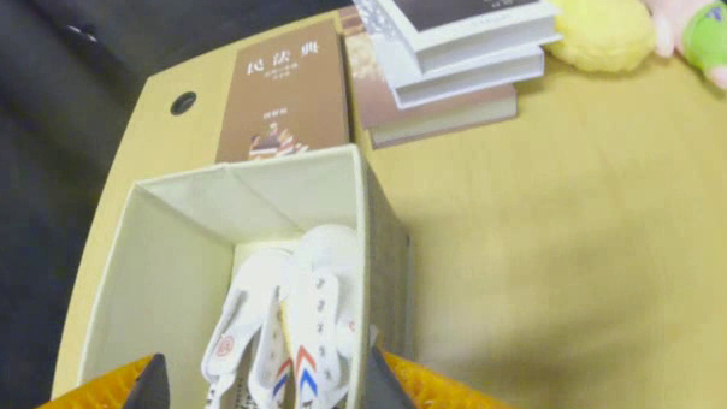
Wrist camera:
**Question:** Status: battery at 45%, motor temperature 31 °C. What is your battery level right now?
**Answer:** 45%

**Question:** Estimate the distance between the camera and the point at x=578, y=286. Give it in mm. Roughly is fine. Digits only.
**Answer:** 312

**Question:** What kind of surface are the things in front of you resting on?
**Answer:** A light wood-toned tabletop

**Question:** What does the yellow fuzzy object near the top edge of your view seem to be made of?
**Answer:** Soft plush fabric

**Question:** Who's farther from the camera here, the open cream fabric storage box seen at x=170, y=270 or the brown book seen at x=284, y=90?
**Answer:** brown book

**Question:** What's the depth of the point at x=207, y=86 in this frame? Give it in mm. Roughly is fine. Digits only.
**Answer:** 605

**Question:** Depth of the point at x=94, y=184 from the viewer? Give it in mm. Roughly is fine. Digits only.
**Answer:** 701

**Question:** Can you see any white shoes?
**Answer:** Yes, inside the box

